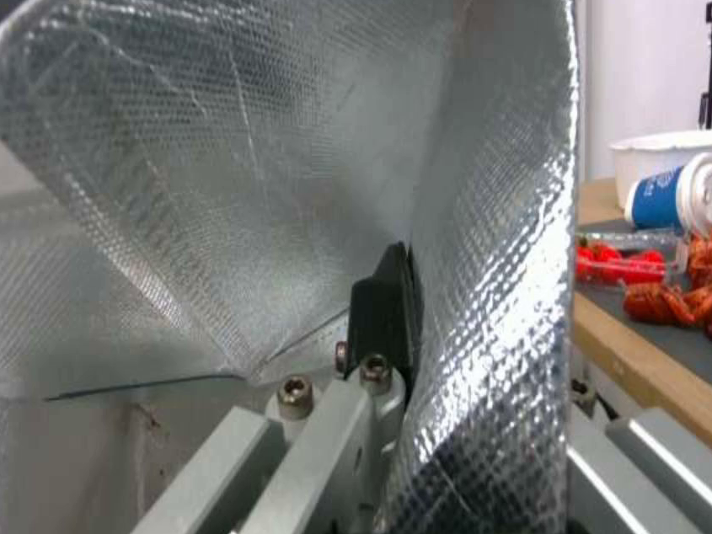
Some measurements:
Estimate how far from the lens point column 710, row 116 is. 76 cm
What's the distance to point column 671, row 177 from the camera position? 53 cm
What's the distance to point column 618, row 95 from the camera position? 120 cm
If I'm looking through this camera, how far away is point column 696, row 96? 94 cm
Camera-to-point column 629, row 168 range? 66 cm
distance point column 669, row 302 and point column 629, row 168 39 cm
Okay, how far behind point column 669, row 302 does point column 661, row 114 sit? 70 cm
